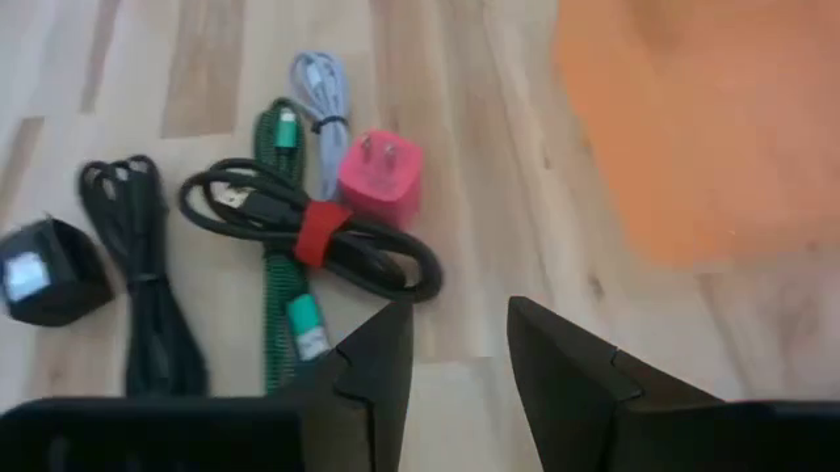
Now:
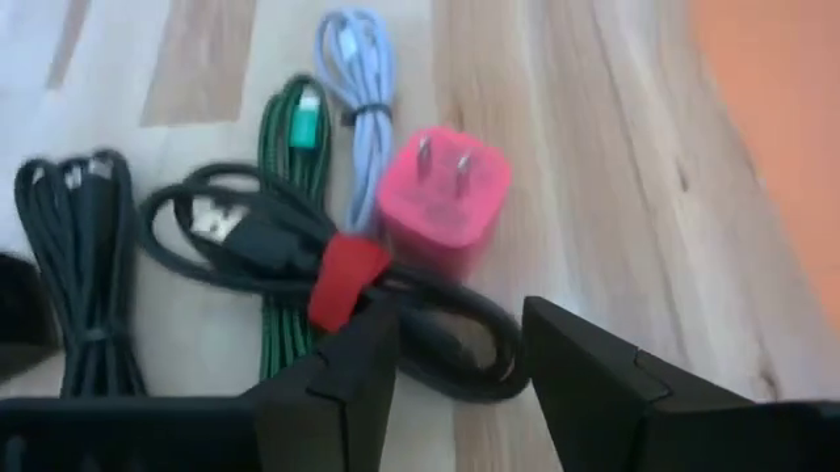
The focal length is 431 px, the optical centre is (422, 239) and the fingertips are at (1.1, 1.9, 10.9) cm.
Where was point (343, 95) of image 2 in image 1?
[311, 111]
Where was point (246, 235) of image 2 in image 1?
[253, 203]
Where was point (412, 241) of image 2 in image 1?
[362, 202]
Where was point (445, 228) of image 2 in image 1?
[382, 191]
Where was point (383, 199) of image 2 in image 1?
[343, 177]
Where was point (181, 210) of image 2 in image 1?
[206, 190]
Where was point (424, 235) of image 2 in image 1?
[369, 195]
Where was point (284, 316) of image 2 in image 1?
[278, 259]
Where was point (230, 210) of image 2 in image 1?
[240, 188]
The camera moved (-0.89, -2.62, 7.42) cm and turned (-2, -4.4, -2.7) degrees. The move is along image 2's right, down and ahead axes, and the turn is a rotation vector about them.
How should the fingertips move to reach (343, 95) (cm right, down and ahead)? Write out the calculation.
Same point in image 1: (311, 111)
Lens distortion: small
With the camera's turn undone = (311, 111) rotated by (2, 4.4, 2.7) degrees = (351, 92)
Disparity in x = 351 - 343 = 8 px, too small to triangulate
Depth: about 17.9 cm
Right of the camera = (x - centre x) * depth / focal length = (343 - 422) * 17.9 / 431 = -3.3 cm
Down from the camera = (y - centre y) * depth / focal length = (95 - 239) * 17.9 / 431 = -6.0 cm
Offset = (right, down, depth) - fingertips = (-3.3, -6.0, 17.9) - (1.1, 1.9, 10.9) = (-4.4, -7.9, 7.0) cm
Would closing now pinch that exact spot? no
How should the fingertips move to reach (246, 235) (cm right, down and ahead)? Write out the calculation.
Same point in image 1: (253, 203)
Lens distortion: small
With the camera's turn undone = (253, 203) rotated by (2, 4.4, 2.7) degrees = (292, 182)
Disparity in y = 182 - 235 = -53 px
Pixels from centre = 182 - 239 = -57 px
Depth = (focal length * move down - pixels from centre * move ahead) / disparity = (431 * (-2.62) - (-57) * 7.42) / (-53) = (-1129.22 - (-422.94)) / (-53) = -706.28 / (-53) = 13.3 cm
Right of the camera = (x - centre x) * depth / focal length = (246 - 422) * 13.3 / 431 = -5.4 cm
Down from the camera = (y - centre y) * depth / focal length = (235 - 239) * 13.3 / 431 = -0.1 cm
Offset = (right, down, depth) - fingertips = (-5.4, -0.1, 13.3) - (1.1, 1.9, 10.9) = (-6.5, -2.0, 2.4) cm
Would closing now pinch that exact spot? no
